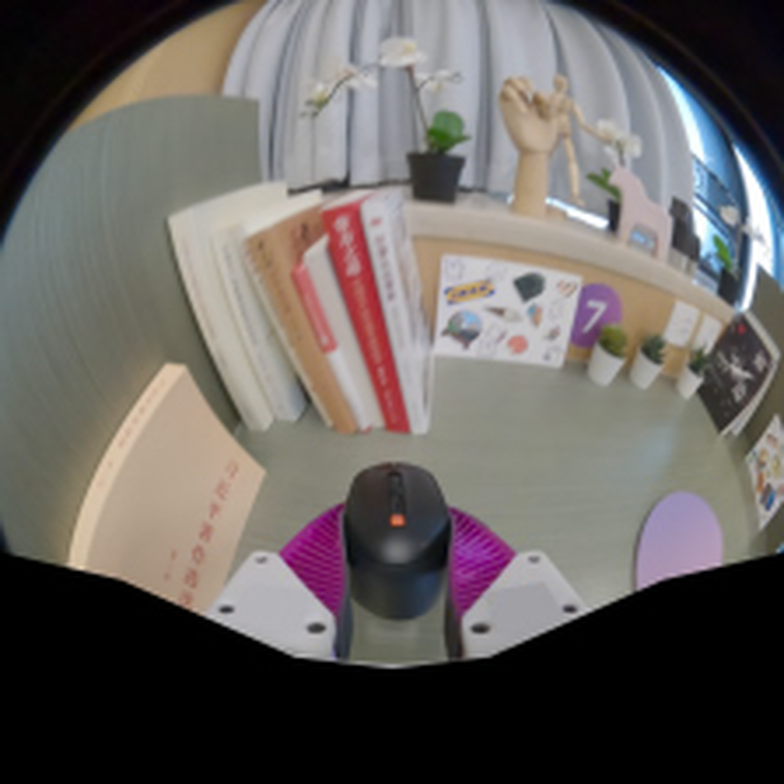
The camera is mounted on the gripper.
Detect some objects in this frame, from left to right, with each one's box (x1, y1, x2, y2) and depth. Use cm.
beige book: [70, 364, 266, 612], 17.4 cm
white book: [168, 186, 287, 430], 18.7 cm
white book: [214, 228, 308, 420], 28.0 cm
beige book: [245, 206, 357, 434], 21.0 cm
white book: [304, 238, 385, 427], 22.5 cm
red book: [322, 189, 410, 434], 21.9 cm
white book: [360, 189, 434, 434], 22.6 cm
sticker sheet: [434, 256, 581, 368], 40.8 cm
purple round coaster: [570, 284, 623, 346], 38.3 cm
small potted plant: [588, 326, 626, 385], 37.9 cm
small potted plant: [630, 332, 665, 388], 38.3 cm

